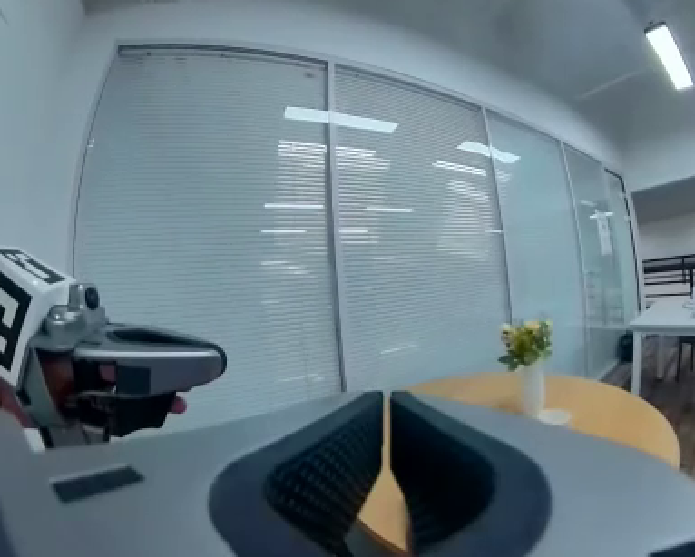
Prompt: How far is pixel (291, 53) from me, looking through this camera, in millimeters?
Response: 1129

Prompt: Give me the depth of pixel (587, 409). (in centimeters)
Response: 65

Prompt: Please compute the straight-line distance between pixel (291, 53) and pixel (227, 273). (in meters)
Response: 1.12

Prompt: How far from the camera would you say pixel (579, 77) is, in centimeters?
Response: 209

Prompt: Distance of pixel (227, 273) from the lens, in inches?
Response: 42

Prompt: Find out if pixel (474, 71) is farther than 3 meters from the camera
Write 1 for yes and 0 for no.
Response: 0

